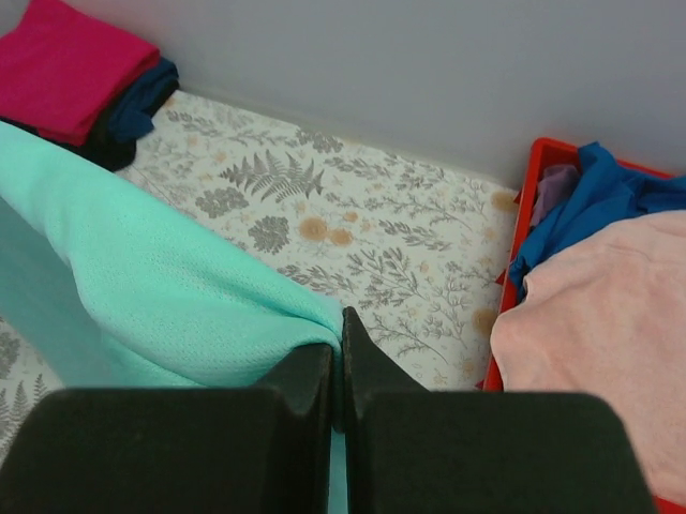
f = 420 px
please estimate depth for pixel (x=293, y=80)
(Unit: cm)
~65.2 cm
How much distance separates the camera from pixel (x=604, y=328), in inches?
~17.6 in
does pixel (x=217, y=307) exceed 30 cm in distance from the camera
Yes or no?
No
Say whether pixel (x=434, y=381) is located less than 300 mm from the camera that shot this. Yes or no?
No
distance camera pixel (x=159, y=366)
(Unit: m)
~0.112 m
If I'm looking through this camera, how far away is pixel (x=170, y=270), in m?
~0.120 m
